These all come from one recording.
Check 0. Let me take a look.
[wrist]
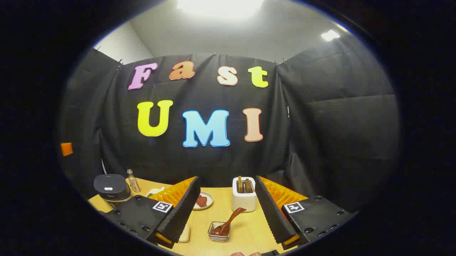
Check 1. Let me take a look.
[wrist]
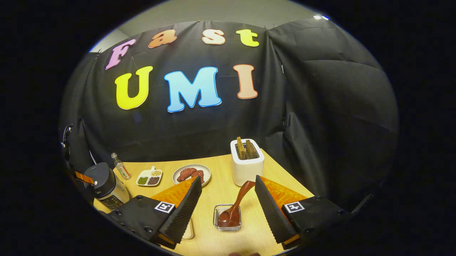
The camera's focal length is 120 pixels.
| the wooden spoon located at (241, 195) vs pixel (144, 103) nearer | the wooden spoon located at (241, 195) |
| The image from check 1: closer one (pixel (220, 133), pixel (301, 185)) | pixel (301, 185) |
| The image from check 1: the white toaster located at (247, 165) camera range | 39.3 cm |
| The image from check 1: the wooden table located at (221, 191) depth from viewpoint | 41.4 cm |
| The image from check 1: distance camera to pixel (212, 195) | 39.6 cm |
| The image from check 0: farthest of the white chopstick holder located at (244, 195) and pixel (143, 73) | pixel (143, 73) |
